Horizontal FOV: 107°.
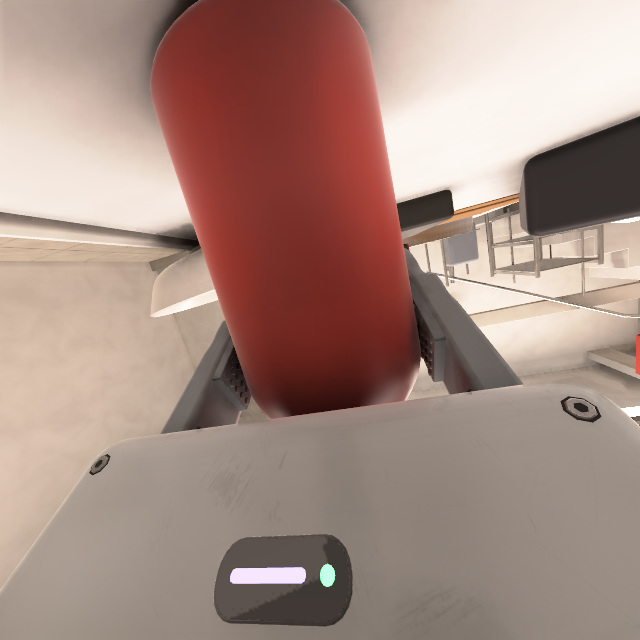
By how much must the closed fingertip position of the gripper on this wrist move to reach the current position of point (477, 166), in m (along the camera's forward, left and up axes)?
(0.106, -0.163, 0.138)

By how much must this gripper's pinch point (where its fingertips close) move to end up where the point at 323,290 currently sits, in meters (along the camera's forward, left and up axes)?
(-0.082, 0.003, -0.017)

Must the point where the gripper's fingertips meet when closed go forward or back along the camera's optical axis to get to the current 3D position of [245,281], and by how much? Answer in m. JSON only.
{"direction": "back", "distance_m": 0.078}

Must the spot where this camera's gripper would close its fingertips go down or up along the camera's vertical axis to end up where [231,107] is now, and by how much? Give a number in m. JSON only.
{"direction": "up", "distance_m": 0.024}

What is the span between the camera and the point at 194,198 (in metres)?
0.068

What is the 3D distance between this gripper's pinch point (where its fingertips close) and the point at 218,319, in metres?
4.818

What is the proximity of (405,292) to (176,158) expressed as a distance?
0.079 m

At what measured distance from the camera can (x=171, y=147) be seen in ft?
0.223

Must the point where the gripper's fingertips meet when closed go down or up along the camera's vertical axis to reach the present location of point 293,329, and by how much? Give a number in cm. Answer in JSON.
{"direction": "down", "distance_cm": 2.7}

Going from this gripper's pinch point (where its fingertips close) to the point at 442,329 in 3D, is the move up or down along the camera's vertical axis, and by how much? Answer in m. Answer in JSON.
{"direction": "down", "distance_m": 0.027}

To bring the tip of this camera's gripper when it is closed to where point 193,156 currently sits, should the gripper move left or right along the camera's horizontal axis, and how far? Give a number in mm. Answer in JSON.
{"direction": "left", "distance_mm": 37}

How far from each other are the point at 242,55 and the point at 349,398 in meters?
0.087

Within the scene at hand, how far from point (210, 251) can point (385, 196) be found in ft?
0.179

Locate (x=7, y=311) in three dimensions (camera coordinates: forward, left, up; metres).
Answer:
(2.489, 3.289, 0.089)

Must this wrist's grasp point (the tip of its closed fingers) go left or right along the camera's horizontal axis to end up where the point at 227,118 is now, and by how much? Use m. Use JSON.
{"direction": "left", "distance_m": 0.025}

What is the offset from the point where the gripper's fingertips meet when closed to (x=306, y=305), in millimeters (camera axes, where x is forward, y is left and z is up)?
(-81, 7, -21)

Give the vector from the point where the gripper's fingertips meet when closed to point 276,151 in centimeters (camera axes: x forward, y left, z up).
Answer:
(-8.8, 1.4, 1.5)

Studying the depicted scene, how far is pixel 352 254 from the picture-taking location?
0.063 m

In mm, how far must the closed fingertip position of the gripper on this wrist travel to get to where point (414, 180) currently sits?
181

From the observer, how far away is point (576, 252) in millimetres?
2880
